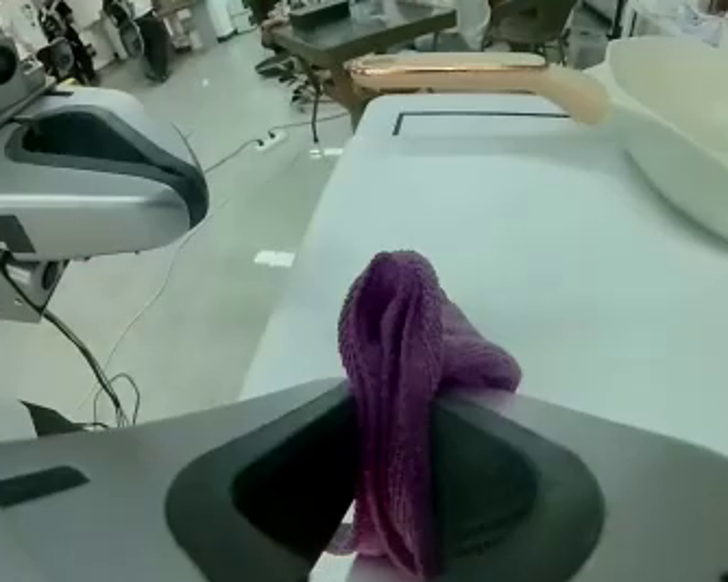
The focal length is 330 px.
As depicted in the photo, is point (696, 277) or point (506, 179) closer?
point (696, 277)

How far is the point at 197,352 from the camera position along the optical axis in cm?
116.5

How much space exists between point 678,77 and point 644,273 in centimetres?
28.2

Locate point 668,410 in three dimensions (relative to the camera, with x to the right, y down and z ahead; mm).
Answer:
(176, 81, 152)

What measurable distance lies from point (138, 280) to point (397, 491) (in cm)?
169.1

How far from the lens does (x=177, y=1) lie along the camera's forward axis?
307.6 cm

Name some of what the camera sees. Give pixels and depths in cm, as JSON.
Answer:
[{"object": "cloth", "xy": [404, 365], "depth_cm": 9.5}]

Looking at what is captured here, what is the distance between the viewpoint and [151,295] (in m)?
1.34

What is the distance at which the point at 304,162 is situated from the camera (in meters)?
1.63

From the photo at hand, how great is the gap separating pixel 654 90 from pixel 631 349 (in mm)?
307

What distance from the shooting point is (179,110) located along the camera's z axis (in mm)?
2496

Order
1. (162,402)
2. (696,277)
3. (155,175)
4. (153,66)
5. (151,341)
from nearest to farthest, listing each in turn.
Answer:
(155,175), (696,277), (162,402), (151,341), (153,66)

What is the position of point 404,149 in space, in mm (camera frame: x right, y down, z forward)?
(42, -148, 324)

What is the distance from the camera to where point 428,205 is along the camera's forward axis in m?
0.27

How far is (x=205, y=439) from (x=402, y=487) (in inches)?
2.24

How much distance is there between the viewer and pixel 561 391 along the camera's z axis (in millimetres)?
177

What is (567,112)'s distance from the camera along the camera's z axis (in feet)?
0.63

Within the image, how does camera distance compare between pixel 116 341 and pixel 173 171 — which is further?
pixel 116 341
